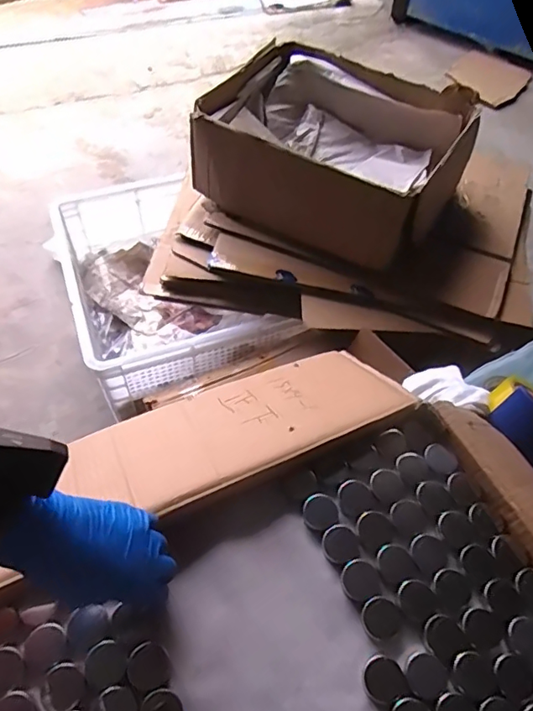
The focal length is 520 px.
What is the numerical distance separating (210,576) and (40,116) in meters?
2.151

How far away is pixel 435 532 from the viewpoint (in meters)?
0.492

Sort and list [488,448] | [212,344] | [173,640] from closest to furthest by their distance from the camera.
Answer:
[173,640] → [488,448] → [212,344]

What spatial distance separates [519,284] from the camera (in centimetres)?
115.1

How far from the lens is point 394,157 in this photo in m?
1.227

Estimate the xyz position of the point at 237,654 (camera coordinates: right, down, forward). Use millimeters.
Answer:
(-25, 254, 437)

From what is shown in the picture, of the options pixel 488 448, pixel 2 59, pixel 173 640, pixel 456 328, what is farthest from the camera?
pixel 2 59

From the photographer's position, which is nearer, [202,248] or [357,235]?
[357,235]

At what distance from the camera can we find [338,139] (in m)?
1.256

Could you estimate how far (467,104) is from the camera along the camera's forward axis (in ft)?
3.733

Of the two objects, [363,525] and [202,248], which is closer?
[363,525]

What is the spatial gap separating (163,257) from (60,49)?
167.4 cm

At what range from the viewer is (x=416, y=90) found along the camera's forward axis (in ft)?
3.859

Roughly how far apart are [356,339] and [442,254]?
28.3 centimetres

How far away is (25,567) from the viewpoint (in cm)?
35.3

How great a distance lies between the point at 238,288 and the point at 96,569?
0.814m

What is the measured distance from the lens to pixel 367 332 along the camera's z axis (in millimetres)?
1069

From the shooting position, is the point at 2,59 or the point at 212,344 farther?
the point at 2,59

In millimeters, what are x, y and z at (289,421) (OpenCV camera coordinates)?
(24, 70, 544)

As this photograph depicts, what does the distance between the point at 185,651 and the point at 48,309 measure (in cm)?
140.7

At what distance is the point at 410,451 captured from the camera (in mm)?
537

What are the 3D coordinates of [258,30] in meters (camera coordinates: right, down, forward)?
(-0.040, -1.554, 2.486)

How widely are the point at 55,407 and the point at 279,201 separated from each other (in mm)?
873
